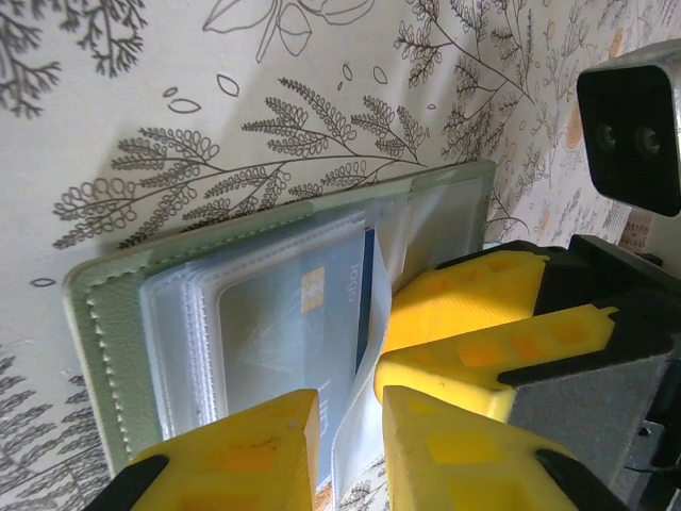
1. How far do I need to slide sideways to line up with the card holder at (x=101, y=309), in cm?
4.7 centimeters to the left
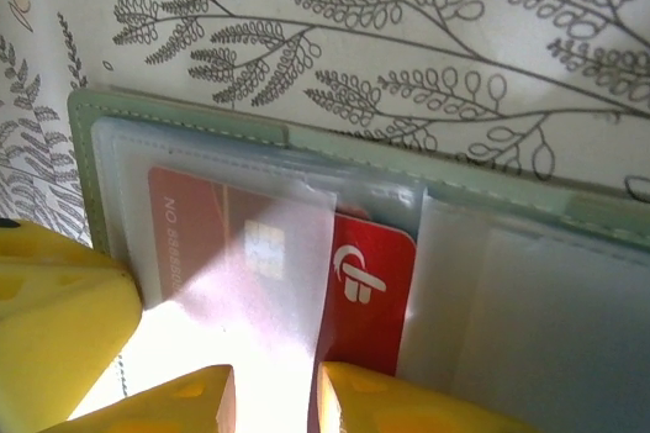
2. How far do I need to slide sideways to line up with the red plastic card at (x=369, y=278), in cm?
1.5 centimeters to the right
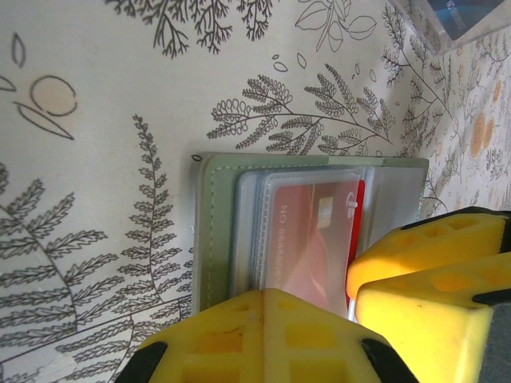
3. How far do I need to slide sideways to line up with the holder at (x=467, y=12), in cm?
9.7 centimeters to the right
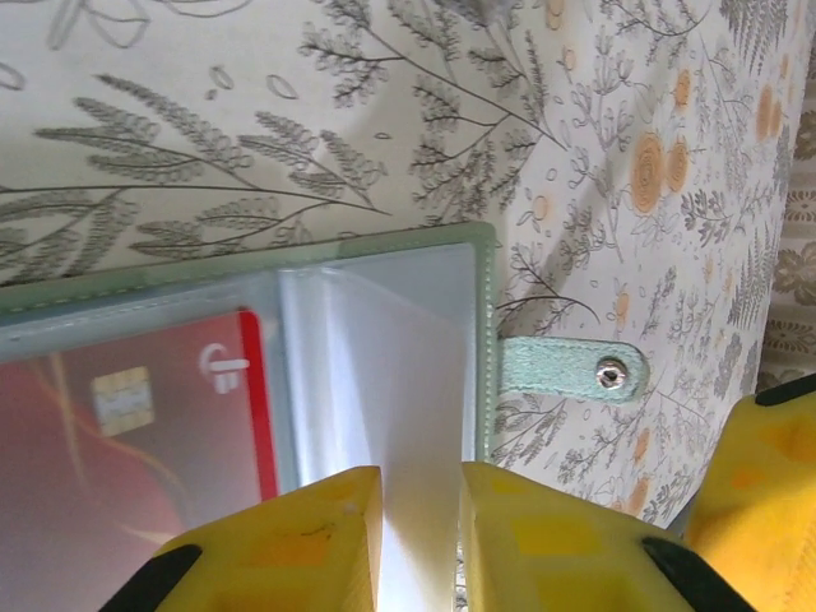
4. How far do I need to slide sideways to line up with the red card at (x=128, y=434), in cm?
5.1 centimeters to the left
